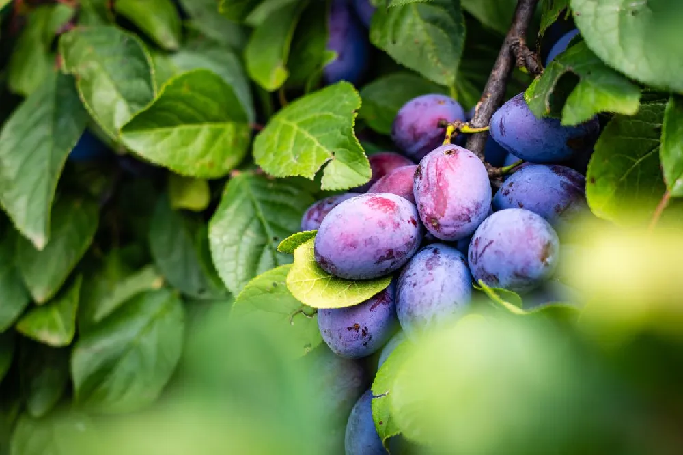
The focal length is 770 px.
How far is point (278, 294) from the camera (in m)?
0.314
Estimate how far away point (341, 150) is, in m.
0.339
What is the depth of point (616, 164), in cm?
26.9
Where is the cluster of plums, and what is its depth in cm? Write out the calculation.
Location: (443, 227)
Opposite edges: (326, 342), (596, 121)
Span in the image = √((596 − 326)² + (342 − 121)²) = 349 px
Actual span ≈ 12.6 cm
Distance from the camera = focal length × actual span ÷ span in the image = 770 × 12.6 ÷ 349 = 27.8 cm
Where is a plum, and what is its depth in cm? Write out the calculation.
Location: (368, 236)
Opposite edges: (315, 255), (417, 217)
Span in the image = √((417 − 315)² + (255 − 217)²) = 109 px
Actual span ≈ 3.9 cm
Distance from the camera = focal length × actual span ÷ span in the image = 770 × 3.9 ÷ 109 = 27.6 cm
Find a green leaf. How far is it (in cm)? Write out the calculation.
Location: (192, 127)
Opposite edges: (121, 134), (248, 121)
Span in the image = √((248 − 121)² + (134 − 121)²) = 128 px
Actual span ≈ 6.6 cm
Distance from the camera = focal length × actual span ÷ span in the image = 770 × 6.6 ÷ 128 = 39.7 cm
